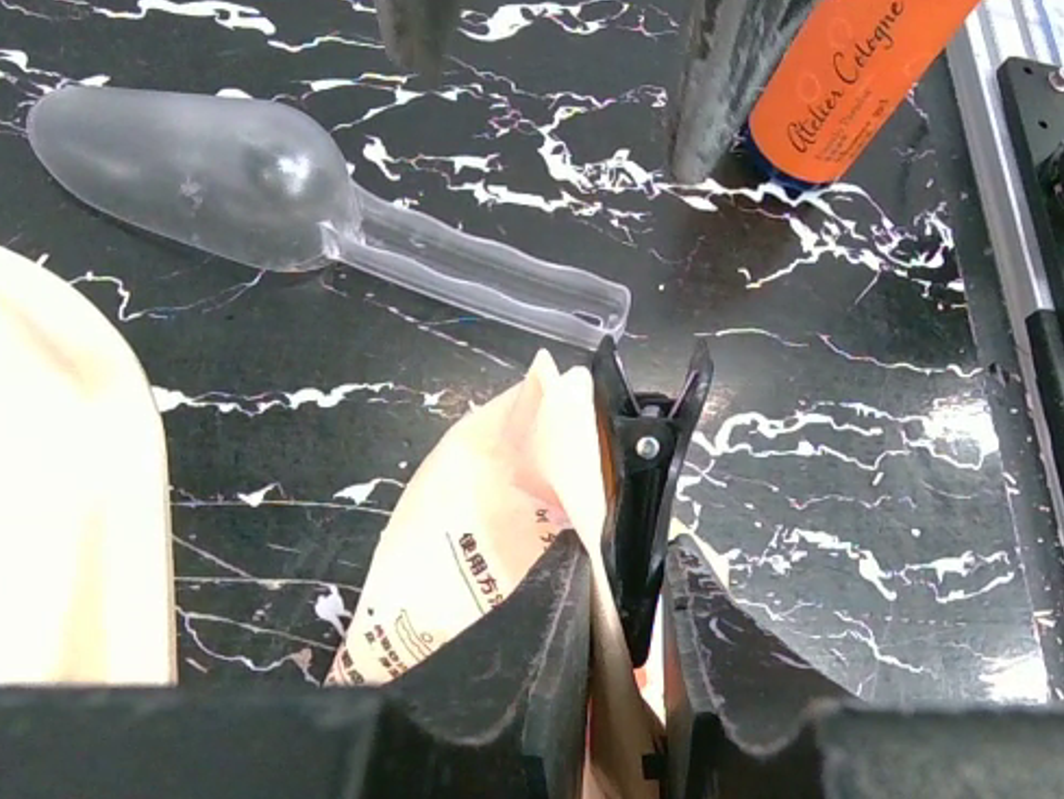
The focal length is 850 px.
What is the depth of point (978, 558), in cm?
37.0
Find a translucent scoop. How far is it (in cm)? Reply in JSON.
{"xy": [244, 181], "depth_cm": 29.7}
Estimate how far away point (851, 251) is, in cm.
41.4
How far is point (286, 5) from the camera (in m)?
0.37
